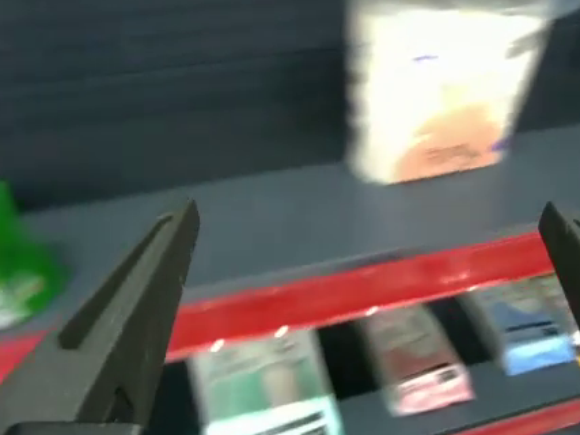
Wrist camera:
Seen from the camera, of the point at column 500, row 87 and the point at column 79, row 11 the further one is the point at column 79, row 11.
Along the camera's viewing axis, the point at column 444, row 21 is thirty-one centimetres out.
The estimated depth of the point at column 91, row 159 from the camera is fifty centimetres.
The distance between the lens and the point at column 573, row 93 is fifty centimetres.
Relative to the camera, the point at column 226, row 129 sits at a depth of fifty-two centimetres.
